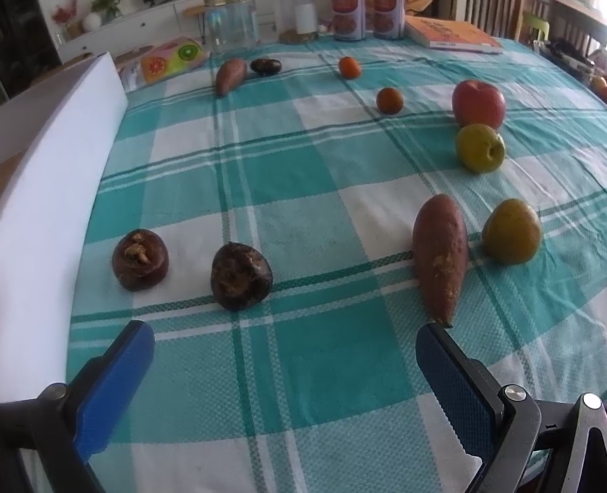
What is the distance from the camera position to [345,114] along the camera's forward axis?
34.1 centimetres

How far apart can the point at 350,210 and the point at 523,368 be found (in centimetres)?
18.1

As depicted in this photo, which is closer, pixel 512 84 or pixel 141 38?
pixel 512 84

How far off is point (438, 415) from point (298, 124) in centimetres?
30.6

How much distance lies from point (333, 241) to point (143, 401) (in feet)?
0.579

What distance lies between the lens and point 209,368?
184 millimetres

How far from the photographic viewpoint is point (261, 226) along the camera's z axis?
0.249m

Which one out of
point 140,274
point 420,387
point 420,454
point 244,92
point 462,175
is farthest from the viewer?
point 244,92

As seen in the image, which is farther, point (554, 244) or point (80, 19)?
point (80, 19)

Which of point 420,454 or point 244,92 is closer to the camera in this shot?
point 420,454

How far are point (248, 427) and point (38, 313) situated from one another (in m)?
0.163

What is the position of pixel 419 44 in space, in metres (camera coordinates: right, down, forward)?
(0.236, -0.392, 0.504)

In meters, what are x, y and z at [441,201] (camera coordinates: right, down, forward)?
(0.098, -0.030, 0.208)

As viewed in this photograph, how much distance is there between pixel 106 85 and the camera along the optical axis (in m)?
0.333

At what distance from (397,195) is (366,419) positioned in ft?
0.588

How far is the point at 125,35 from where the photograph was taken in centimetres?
195.3

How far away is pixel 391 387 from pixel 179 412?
12.9 cm

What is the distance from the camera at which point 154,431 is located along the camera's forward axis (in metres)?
0.157

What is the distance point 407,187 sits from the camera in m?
0.266

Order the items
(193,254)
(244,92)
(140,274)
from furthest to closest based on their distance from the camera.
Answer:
(244,92)
(193,254)
(140,274)

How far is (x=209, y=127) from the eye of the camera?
344mm

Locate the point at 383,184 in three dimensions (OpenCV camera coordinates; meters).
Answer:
(0.071, -0.053, 0.270)

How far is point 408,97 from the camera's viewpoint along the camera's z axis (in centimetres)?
36.6
